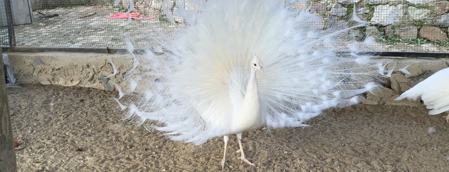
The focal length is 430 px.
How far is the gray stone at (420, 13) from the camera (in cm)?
571.9
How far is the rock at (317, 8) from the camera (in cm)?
500.8
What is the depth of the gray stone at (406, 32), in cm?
566.8
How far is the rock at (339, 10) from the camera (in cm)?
558.6
